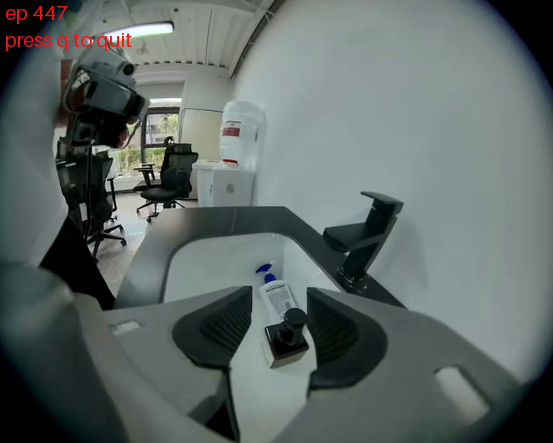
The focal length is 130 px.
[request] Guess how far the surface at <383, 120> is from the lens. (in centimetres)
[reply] 21.5
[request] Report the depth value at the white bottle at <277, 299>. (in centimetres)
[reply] 30.7
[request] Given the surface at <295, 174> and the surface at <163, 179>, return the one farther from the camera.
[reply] surface at <163, 179>
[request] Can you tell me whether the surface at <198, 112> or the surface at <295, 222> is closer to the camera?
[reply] surface at <295, 222>
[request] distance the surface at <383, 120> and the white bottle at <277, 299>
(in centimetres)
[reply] 50.9
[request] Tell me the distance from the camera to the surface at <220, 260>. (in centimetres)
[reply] 32.5
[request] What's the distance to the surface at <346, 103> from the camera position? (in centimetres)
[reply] 28.7
